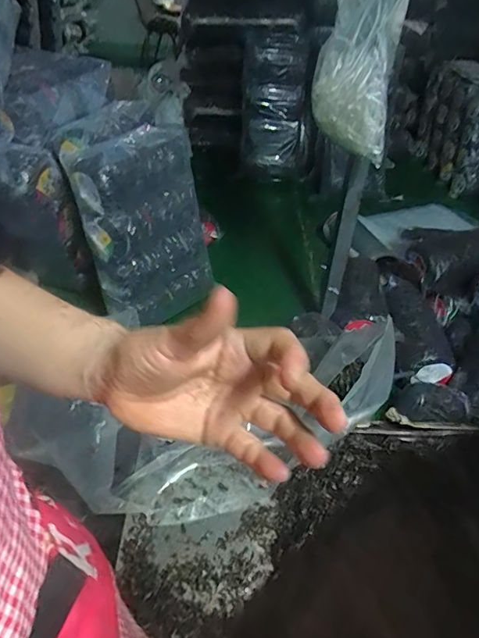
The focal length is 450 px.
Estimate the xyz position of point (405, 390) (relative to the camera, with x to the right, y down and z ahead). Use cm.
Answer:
(60.1, 25.7, 161.8)

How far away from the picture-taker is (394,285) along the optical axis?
1.919 m

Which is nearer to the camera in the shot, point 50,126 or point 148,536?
point 148,536

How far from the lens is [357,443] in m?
0.859

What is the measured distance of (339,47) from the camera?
1.126 meters

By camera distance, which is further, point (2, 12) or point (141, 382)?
point (2, 12)

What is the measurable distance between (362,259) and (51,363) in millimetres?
1955

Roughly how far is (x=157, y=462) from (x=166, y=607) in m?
0.223

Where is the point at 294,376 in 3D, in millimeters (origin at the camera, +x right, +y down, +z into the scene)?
(30, 32, 249)

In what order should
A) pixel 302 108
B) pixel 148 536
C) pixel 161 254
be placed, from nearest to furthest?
1. pixel 148 536
2. pixel 161 254
3. pixel 302 108

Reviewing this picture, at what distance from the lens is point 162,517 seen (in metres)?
0.772

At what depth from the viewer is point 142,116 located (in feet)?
5.546

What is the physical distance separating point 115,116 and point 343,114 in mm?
848

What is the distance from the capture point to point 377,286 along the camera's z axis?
6.492 feet

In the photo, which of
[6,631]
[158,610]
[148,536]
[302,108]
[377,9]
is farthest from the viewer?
[302,108]

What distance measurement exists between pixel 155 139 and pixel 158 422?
144.2 cm

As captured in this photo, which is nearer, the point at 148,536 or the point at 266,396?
the point at 266,396

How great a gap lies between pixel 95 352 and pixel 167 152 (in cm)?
140.9

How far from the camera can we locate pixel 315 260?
7.801 ft

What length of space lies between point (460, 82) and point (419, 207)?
0.651m

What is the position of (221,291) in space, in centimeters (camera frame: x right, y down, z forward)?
(-0.9, -1.4, 22.6)

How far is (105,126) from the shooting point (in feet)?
5.166

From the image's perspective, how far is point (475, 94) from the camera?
204.8 centimetres
